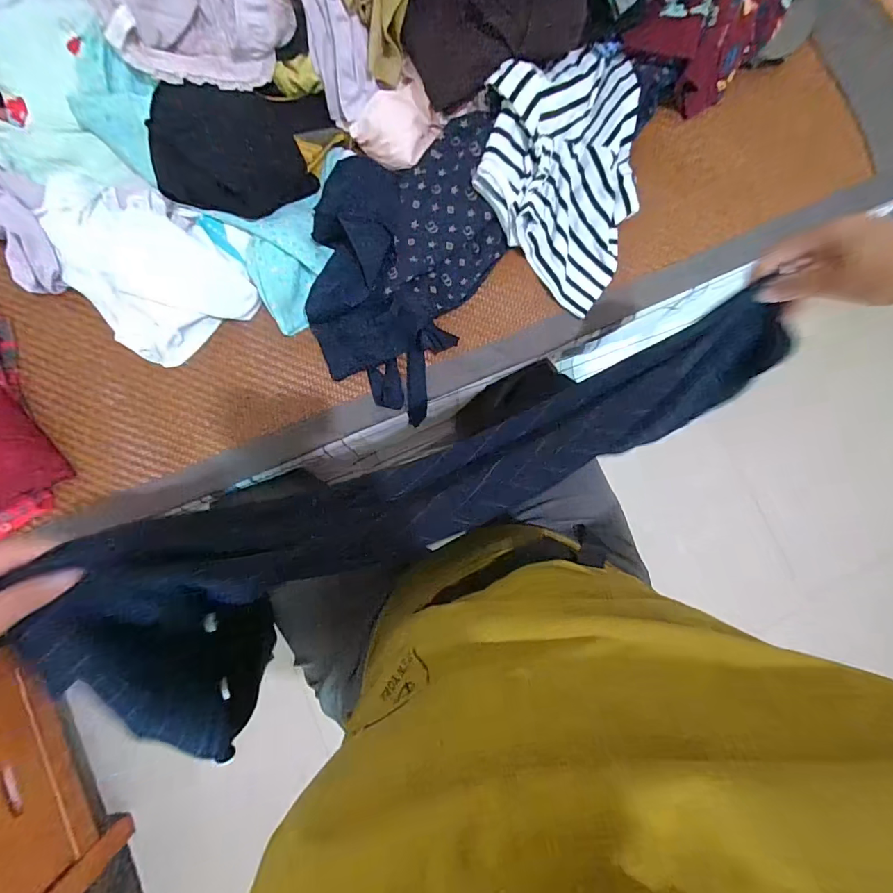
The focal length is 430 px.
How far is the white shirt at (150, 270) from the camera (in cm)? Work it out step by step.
Opposite edges: (54, 175), (210, 337)
True size ~ 28.4 cm
Apparent size = sqrt((210 - 54)**2 + (337 - 175)**2) = 225 px
Distance = focal length * true size / apparent size = 430 * 28.4 / 225 = 54.3 cm
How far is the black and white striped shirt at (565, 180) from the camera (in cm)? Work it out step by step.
Opposite edges: (581, 47), (577, 318)
True size ~ 35.9 cm
Apparent size = sqrt((581 - 577)**2 + (318 - 47)**2) = 271 px
Distance = focal length * true size / apparent size = 430 * 35.9 / 271 = 57.0 cm
